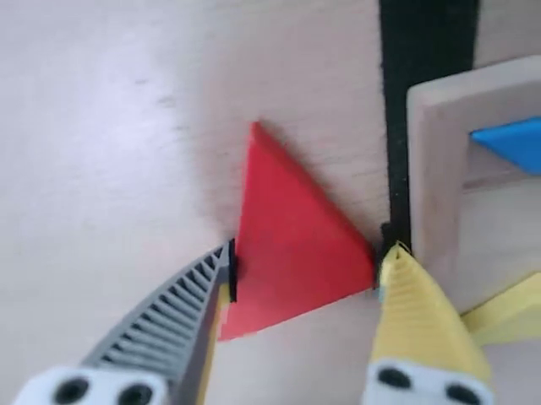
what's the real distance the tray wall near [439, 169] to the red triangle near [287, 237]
~44 mm

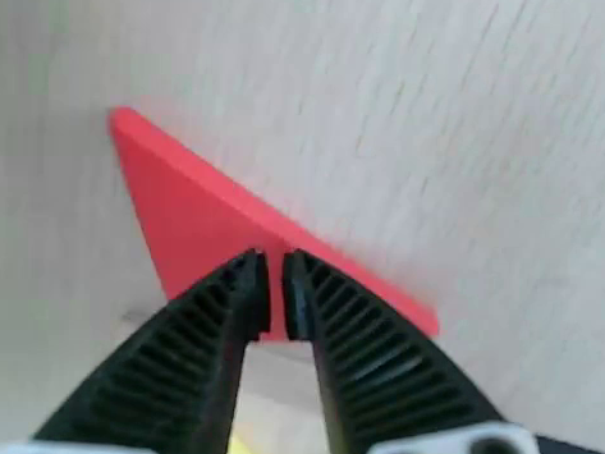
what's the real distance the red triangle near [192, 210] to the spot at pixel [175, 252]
~16 mm

